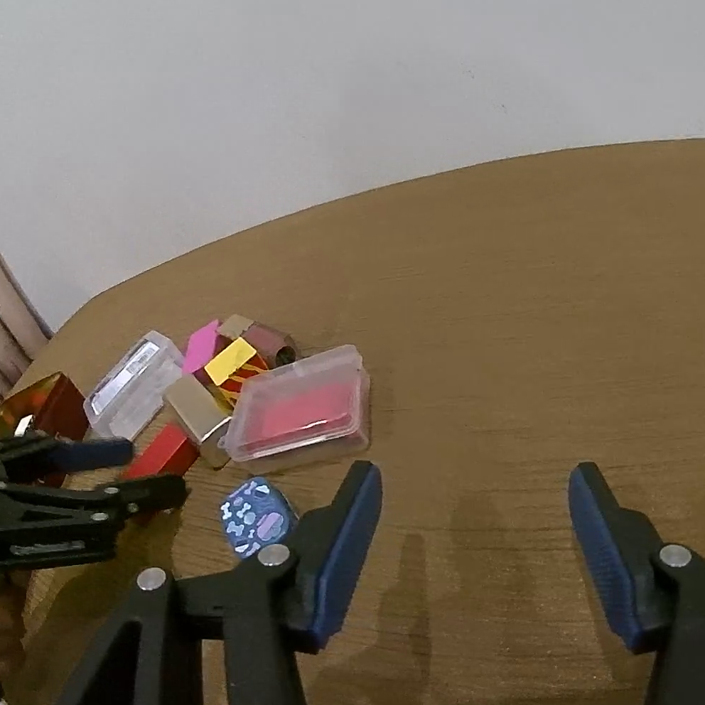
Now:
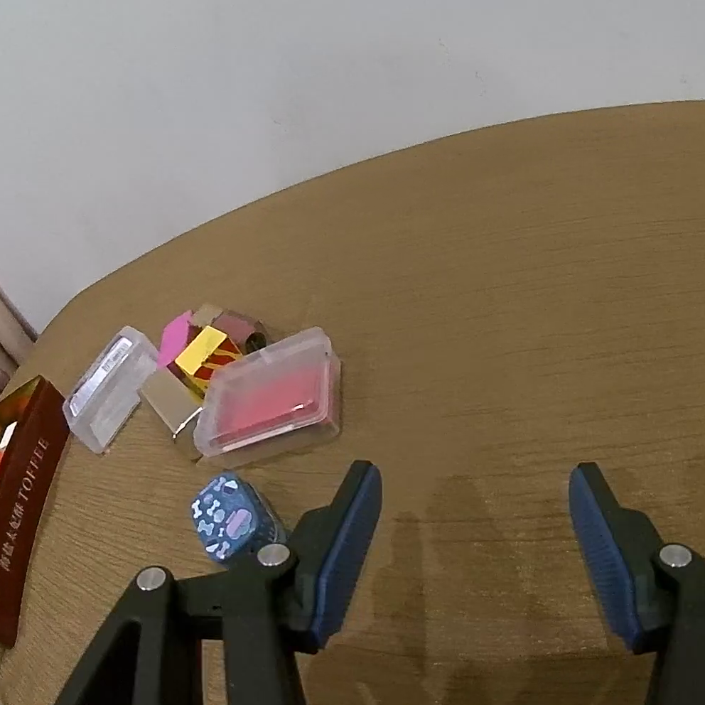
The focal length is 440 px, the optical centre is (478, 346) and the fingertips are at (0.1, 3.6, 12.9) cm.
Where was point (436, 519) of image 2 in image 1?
[455, 531]
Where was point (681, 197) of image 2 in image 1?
[696, 232]
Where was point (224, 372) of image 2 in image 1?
[253, 384]
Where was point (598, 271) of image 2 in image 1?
[616, 301]
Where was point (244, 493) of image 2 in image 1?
[275, 497]
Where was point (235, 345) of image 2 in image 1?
[264, 359]
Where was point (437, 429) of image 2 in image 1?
[460, 446]
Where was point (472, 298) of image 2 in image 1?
[497, 323]
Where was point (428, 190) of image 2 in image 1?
[455, 216]
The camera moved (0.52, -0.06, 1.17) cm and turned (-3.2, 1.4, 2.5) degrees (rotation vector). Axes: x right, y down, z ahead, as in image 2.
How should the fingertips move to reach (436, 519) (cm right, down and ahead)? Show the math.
In image 1: (455, 531)
Lens distortion: too large to triangulate
Estimated depth ≈ 13.7 cm
Right of the camera ≈ -1.4 cm
Down from the camera ≈ 5.7 cm
Offset = (right, down, depth) - fingertips = (-1.4, 5.7, 13.7) - (0.1, 3.6, 12.9) = (-1.5, 2.1, 0.8) cm
Between the fingers? no
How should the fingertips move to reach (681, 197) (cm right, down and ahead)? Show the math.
In image 1: (696, 232)
Lens distortion: too large to triangulate
Estimated depth ≈ 22.3 cm
Right of the camera ≈ 11.7 cm
Down from the camera ≈ -8.5 cm
Offset = (right, down, depth) - fingertips = (11.7, -8.5, 22.3) - (0.1, 3.6, 12.9) = (11.6, -12.1, 9.4) cm
Between the fingers? no
